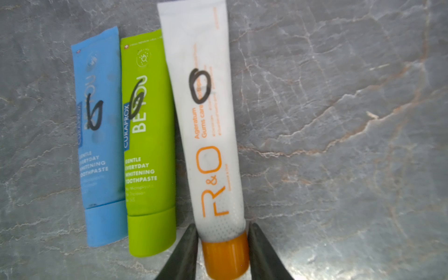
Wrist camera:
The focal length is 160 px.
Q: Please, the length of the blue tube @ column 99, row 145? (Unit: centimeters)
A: 15.0
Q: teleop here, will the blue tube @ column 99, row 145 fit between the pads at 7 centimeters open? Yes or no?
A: Yes
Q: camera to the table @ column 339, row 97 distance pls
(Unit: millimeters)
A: 107
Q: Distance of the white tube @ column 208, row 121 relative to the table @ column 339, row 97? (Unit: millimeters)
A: 91
